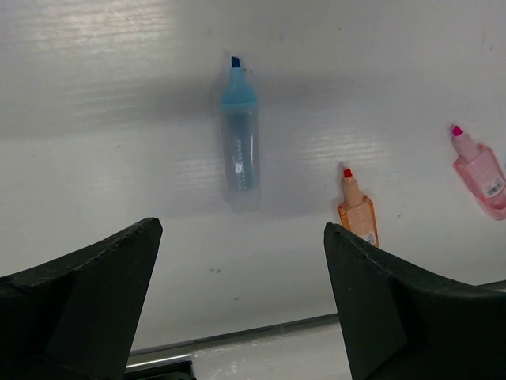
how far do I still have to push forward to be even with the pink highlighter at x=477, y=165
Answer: The pink highlighter at x=477, y=165 is 88 mm ahead.
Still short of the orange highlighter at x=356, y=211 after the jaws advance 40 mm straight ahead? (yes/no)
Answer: yes
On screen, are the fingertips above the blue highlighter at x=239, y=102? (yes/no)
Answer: No.
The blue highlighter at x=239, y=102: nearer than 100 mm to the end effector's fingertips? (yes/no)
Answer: yes
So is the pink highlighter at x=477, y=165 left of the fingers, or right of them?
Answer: Right, judging by the image.
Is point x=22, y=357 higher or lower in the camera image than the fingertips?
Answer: Point x=22, y=357 is lower in the camera image.
